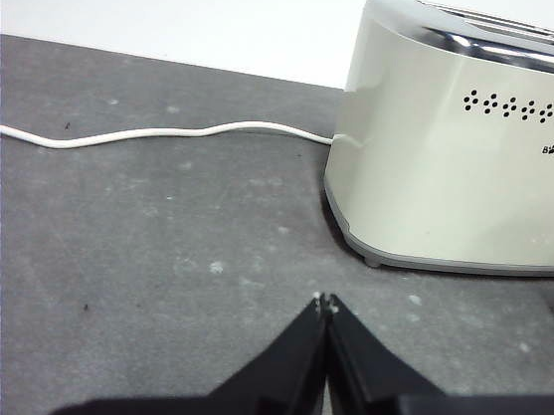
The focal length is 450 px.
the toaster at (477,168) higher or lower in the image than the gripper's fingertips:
Higher
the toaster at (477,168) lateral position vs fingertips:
Right: 102 millimeters
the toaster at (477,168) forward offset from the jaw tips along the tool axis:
182 millimeters
